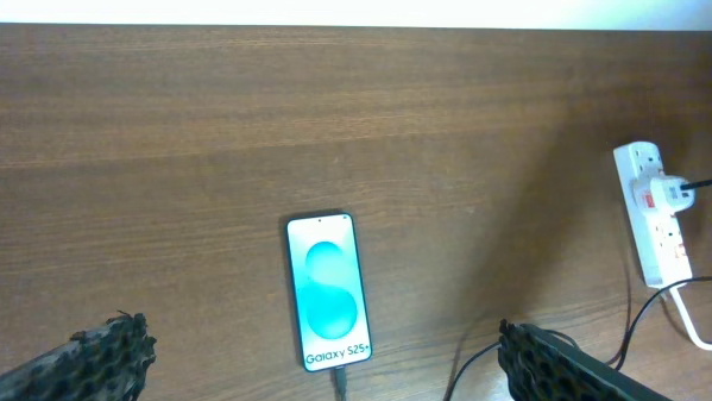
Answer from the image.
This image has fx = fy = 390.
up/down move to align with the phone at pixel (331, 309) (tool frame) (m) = down: 0.207
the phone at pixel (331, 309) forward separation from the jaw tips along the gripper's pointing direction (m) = 0.246
